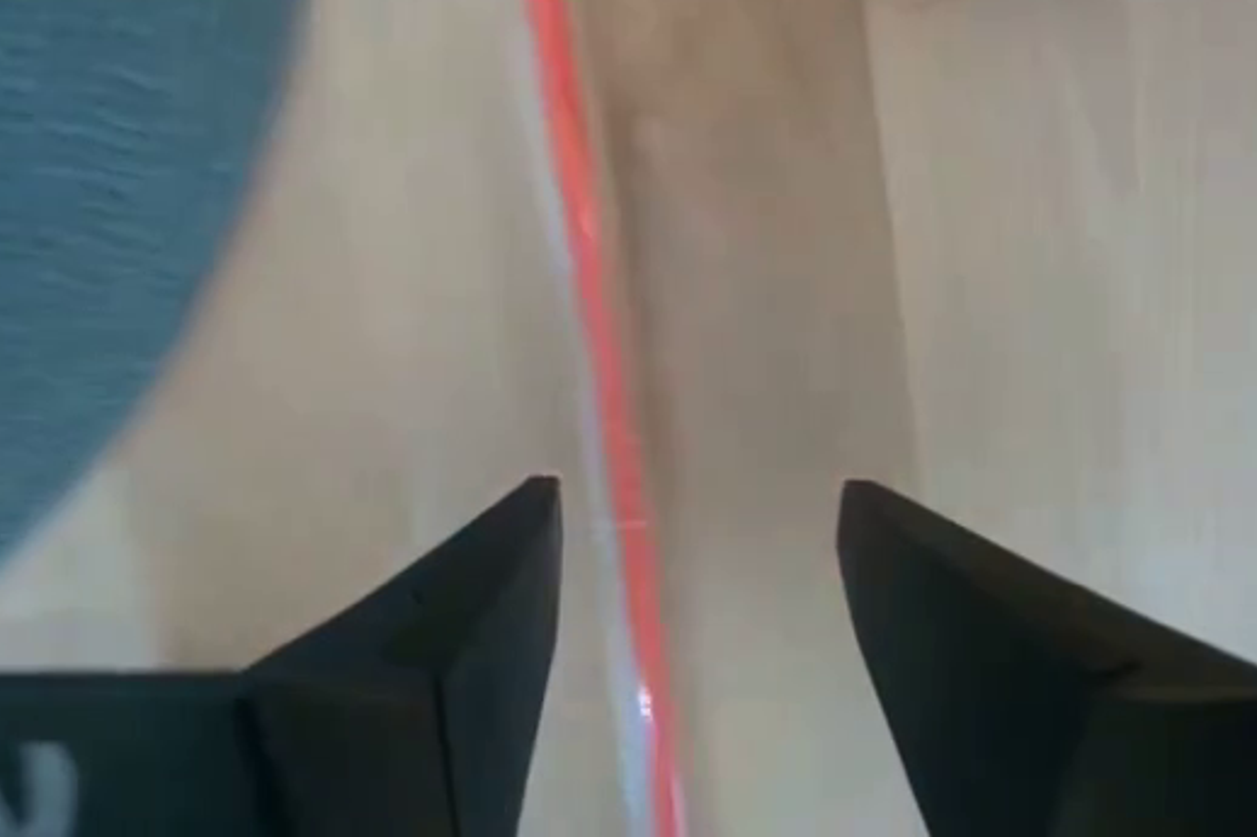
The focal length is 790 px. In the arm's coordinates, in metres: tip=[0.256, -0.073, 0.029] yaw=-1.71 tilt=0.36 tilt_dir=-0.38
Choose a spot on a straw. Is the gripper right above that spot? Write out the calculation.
Straw: pixel (593, 377)
Spot straight below the gripper: (638, 476)
Error right in the image ≈ -0.010 m
Error up in the image ≈ 0.022 m
Image right, in the arm's axes = (cos(yaw), sin(yaw)) = (cos(-1.71), sin(-1.71)) = (-0.139, -0.990)
Image up, in the arm's axes = (-sin(yaw), cos(yaw)) = (0.990, -0.139)
Move = error right × image right + error up × image up = -0.010 × (-0.139, -0.990) + 0.022 × (0.990, -0.139) = (0.023, 0.007) m
New position = tip + move = (0.256, -0.073) + (0.023, 0.007) = (0.279, -0.066) m
Distance to move = √(0.023² + 0.007²) = 0.024 m
Lined up (within 0.02 m)? 0.024 ≥ 0.02, so no
